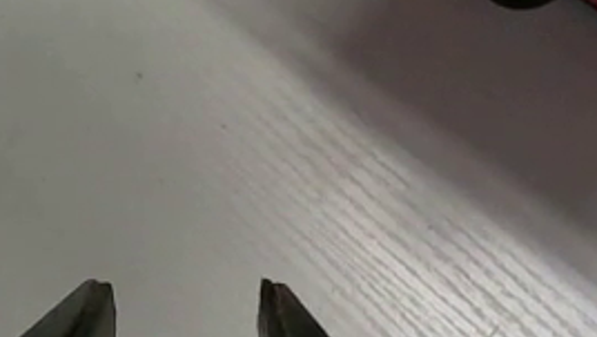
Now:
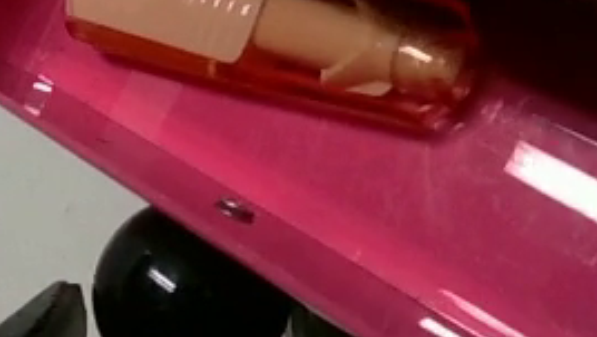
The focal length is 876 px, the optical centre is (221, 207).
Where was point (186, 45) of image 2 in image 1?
out of view
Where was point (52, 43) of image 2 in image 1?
out of view
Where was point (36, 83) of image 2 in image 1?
out of view
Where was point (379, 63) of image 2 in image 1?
out of view
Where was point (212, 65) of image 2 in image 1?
out of view
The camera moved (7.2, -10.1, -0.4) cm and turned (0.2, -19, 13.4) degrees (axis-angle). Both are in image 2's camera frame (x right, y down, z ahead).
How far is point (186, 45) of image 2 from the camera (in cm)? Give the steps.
Same point in image 1: out of view, so can't triangulate
Depth by eye ≈ 14.9 cm
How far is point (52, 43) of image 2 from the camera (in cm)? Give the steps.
Same point in image 1: out of view, so can't triangulate
Depth by eye ≈ 18.5 cm
